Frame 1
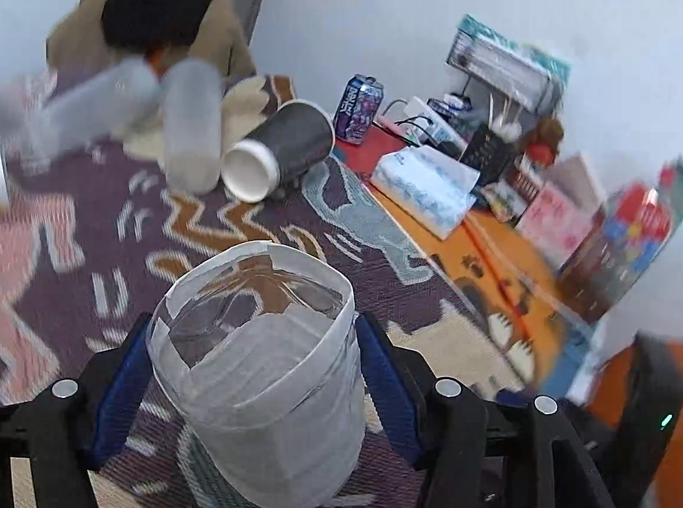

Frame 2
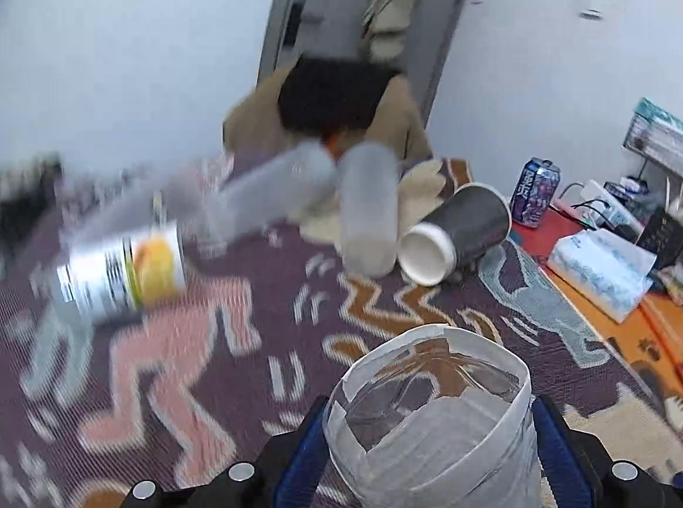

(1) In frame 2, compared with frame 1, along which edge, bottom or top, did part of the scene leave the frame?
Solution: bottom
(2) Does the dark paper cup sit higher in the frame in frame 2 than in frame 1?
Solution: no
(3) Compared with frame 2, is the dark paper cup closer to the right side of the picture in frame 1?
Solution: no
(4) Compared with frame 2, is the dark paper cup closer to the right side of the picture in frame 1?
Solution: no
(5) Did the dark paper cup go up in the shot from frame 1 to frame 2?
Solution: no
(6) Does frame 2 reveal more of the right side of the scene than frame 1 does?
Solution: no
